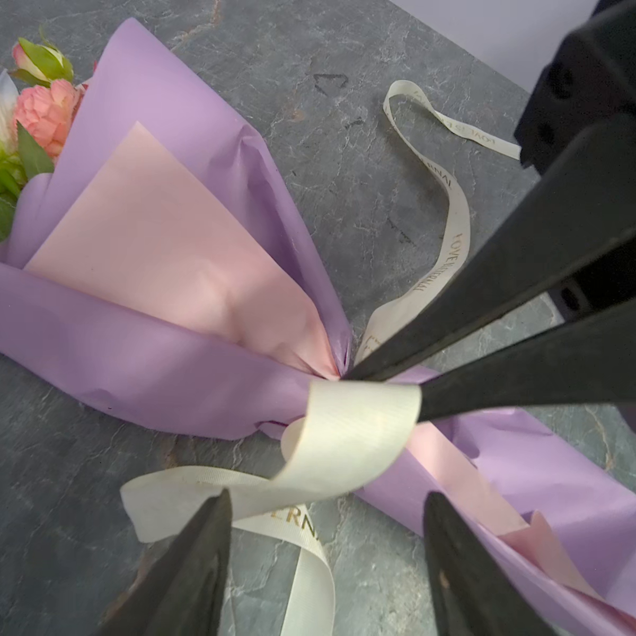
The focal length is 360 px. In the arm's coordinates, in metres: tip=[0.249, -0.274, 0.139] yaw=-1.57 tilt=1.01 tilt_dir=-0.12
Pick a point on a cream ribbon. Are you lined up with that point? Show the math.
Cream ribbon: at (343, 444)
Where the gripper would land if lowered vertically: (275, 530)
Error right in the picture ~ -0.001 m
Error up in the picture ~ 0.012 m
Picture right, in the arm's axes = (cos(yaw), sin(yaw)) = (cos(-1.57), sin(-1.57)) = (0.001, -1.000)
Picture up, in the arm's axes = (-sin(yaw), cos(yaw)) = (1.000, 0.001)
Move = error right * picture right + error up * picture up = -0.001 * (0.001, -1.000) + 0.012 * (1.000, 0.001) = (0.012, 0.001) m
New position = tip + move = (0.249, -0.274) + (0.012, 0.001) = (0.261, -0.273) m
Distance to move = sqrt(0.012**2 + 0.001**2) = 0.012 m
Lined up (within 0.02 m)? 0.012 < 0.02, so yes
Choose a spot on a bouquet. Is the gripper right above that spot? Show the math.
Bouquet: at (86, 221)
Where the gripper would land if lowered vertically: (275, 530)
Error right in the picture ~ -0.097 m
Error up in the picture ~ 0.108 m
Picture right, in the arm's axes = (cos(yaw), sin(yaw)) = (cos(-1.57), sin(-1.57)) = (0.001, -1.000)
Picture up, in the arm's axes = (-sin(yaw), cos(yaw)) = (1.000, 0.001)
Move = error right * picture right + error up * picture up = -0.097 * (0.001, -1.000) + 0.108 * (1.000, 0.001) = (0.108, 0.097) m
New position = tip + move = (0.249, -0.274) + (0.108, 0.097) = (0.357, -0.177) m
Distance to move = sqrt(0.108**2 + 0.097**2) = 0.145 m
Lined up (within 0.02 m)? 0.145 >= 0.02, so no
